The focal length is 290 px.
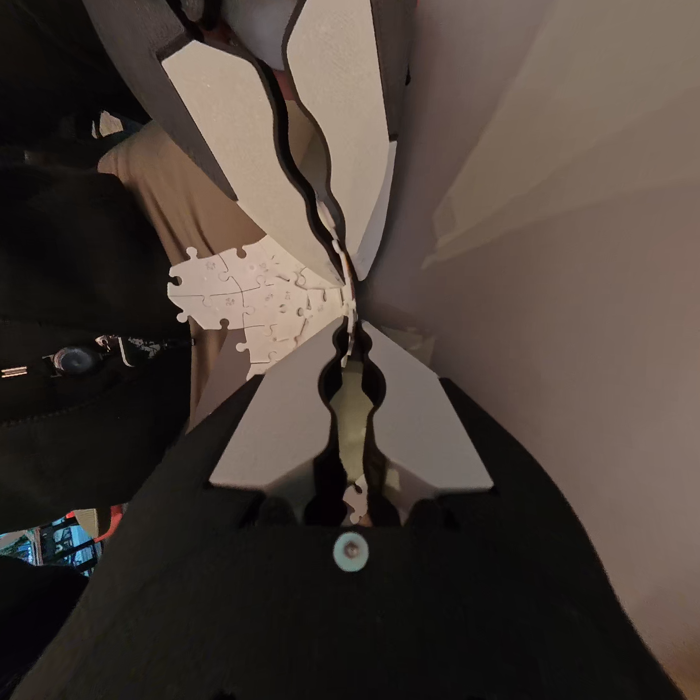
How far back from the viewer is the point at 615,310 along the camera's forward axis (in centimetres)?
9.5

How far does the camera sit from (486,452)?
71 mm

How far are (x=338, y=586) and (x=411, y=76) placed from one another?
7.23 inches

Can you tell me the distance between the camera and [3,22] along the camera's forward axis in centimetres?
19.2

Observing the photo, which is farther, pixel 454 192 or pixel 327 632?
pixel 454 192

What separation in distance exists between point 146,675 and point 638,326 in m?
0.137

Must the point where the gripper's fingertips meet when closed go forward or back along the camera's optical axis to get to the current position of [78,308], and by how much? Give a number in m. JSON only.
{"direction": "forward", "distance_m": 0.104}

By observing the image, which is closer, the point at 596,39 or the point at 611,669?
the point at 611,669

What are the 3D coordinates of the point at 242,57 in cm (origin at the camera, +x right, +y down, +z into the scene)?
(-3.2, -8.6, 8.6)

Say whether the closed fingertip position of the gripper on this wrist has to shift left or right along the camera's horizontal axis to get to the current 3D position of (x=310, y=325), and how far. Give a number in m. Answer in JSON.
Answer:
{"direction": "left", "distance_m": 0.024}

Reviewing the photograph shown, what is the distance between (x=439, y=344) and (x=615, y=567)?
3.80 inches

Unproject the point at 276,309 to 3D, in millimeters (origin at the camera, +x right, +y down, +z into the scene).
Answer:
(-46, -25, 182)

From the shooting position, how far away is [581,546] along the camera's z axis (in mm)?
54

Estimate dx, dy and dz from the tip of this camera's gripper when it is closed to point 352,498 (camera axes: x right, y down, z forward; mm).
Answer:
(1, 102, 19)

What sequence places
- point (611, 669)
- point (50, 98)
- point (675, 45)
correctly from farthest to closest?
point (50, 98) → point (675, 45) → point (611, 669)

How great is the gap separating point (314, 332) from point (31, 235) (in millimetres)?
271

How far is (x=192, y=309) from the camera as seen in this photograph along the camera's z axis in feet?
0.584

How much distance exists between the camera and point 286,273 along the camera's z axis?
0.575 feet

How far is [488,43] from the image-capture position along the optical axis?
0.112 meters

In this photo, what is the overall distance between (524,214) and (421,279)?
0.045 m

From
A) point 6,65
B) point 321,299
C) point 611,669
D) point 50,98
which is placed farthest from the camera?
point 50,98

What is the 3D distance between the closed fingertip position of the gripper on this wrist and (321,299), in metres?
0.028

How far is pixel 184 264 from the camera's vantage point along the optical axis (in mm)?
172

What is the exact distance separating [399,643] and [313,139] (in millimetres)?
212

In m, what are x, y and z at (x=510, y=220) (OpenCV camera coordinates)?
(0.061, -0.049, 0.112)

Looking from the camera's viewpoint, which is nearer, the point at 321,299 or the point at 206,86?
the point at 206,86

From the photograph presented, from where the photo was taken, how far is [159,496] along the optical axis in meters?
0.061
